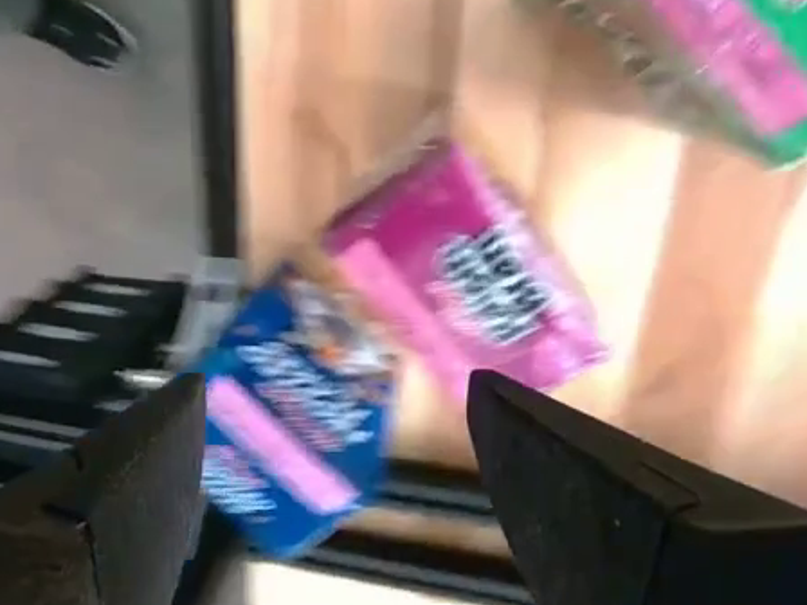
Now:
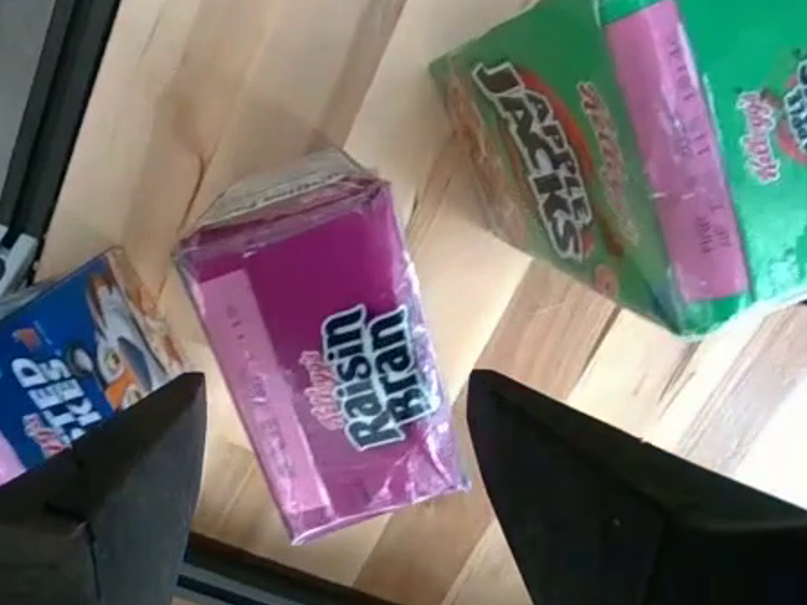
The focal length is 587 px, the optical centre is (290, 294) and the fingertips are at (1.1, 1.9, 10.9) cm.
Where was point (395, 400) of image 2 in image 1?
[516, 300]
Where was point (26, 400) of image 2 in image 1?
[252, 373]
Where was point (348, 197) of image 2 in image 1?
[429, 159]
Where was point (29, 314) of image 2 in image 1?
[243, 315]
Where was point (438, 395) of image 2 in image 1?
[557, 285]
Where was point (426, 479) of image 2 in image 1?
[572, 352]
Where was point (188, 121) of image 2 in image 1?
[320, 125]
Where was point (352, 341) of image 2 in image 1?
[468, 264]
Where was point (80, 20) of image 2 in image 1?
[216, 84]
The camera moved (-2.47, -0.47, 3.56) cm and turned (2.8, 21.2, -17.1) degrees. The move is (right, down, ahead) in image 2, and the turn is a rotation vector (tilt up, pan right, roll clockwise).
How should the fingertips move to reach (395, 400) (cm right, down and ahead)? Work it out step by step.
Same point in image 1: (516, 300)
Lens distortion: small
Corrected for the turn = (516, 300) rotated by (-2.8, -21.2, 17.1) degrees = (277, 358)
Shift in x = 277 - 395 = -118 px
Pixels from centre = 277 - 290 = -13 px
Depth = (focal length × move right - pixels from centre × move ahead) / shift = (587 × (-2.47) - (-13) × 3.56) / (-118) = (-1449.89 - (-46.28)) / (-118) = -1403.61 / (-118) = 11.9 cm
Right of the camera = (x - centre x) × depth / focal length = (395 - 290) × 11.9 / 587 = 2.1 cm
Down from the camera = (y - centre y) × depth / focal length = (400 - 294) × 11.9 / 587 = 2.1 cm
From the fingertips = (right, down, depth) - fingertips = (2.1, 2.1, 11.9) - (1.1, 1.9, 10.9) = (1.0, 0.2, 1.0) cm
Between the fingers? maybe
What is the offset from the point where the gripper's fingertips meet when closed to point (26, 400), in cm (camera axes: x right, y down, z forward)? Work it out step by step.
Same point in image 1: (252, 373)
Lens distortion: small
Corrected for the turn = (252, 373) rotated by (-2.8, -21.2, 17.1) degrees = (-10, 361)
Shift in y = 361 - 400 = -39 px
Pixels from centre = 361 - 294 = 67 px
Depth = (focal length × move down - pixels from centre × move ahead) / shift = (587 × (-0.47) - 67 × 3.56) / (-39) = (-275.89 - 238.52) / (-39) = -514.41 / (-39) = 13.2 cm
Right of the camera = (x - centre x) × depth / focal length = (26 - 290) × 13.2 / 587 = -5.9 cm
Down from the camera = (y - centre y) × depth / focal length = (400 - 294) × 13.2 / 587 = 2.4 cm
From the fingertips = (right, down, depth) - fingertips = (-5.9, 2.4, 13.2) - (1.1, 1.9, 10.9) = (-7.0, 0.5, 2.3) cm
Between the fingers? no
